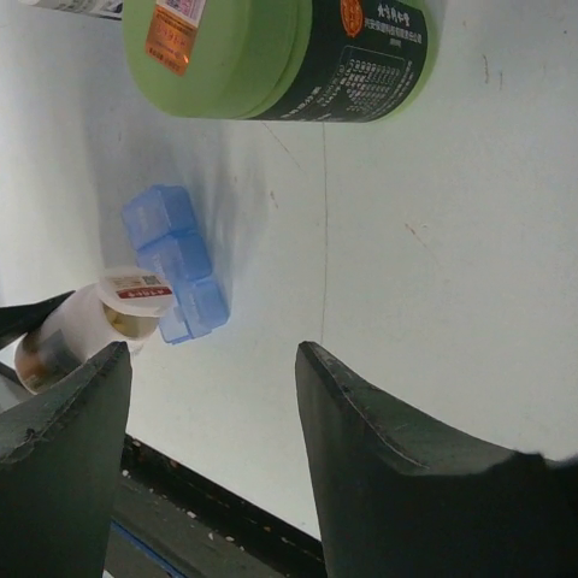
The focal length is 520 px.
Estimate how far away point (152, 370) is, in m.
0.360
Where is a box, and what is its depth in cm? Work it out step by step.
Pixel: (176, 259)
Edge pixels: (149, 188), (200, 336)
Apparent span = √((200 - 149)² + (336 - 188)²) = 157 px
Physical span ≈ 8.6 cm
Distance from the camera = focal length × physical span / apparent span = 520 × 8.6 / 157 = 28.5 cm
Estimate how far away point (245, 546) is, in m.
0.328
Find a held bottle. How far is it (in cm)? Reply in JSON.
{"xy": [80, 325], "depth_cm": 27.1}
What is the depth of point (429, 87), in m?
0.194
